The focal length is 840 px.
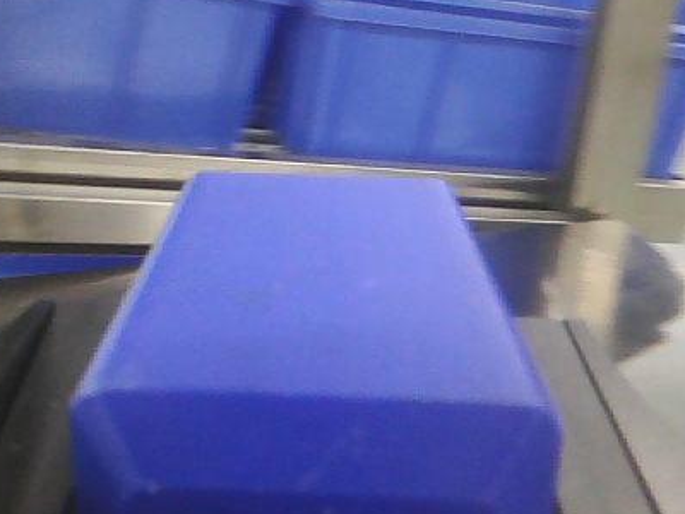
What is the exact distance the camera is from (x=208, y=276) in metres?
0.091

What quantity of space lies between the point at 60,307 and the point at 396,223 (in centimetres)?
4.8

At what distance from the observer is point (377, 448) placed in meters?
0.074

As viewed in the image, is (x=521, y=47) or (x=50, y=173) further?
(x=521, y=47)

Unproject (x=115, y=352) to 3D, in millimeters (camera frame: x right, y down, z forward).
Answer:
(-21, 9, 78)

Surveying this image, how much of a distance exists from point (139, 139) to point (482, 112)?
338 millimetres

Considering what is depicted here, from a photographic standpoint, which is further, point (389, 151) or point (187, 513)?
point (389, 151)

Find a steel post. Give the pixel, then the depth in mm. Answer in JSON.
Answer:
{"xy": [646, 0], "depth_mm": 761}

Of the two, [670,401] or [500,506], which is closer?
[500,506]

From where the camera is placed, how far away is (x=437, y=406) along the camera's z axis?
73 millimetres

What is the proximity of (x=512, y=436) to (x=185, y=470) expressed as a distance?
1.09 inches

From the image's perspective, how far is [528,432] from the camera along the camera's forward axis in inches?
2.90

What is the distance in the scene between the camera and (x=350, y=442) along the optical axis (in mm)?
74

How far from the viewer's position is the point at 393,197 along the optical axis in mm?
113

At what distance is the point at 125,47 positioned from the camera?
0.730m

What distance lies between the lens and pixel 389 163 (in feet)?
2.682

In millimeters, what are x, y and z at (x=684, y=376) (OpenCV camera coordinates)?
(237, 82, 622)

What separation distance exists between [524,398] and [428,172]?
742mm
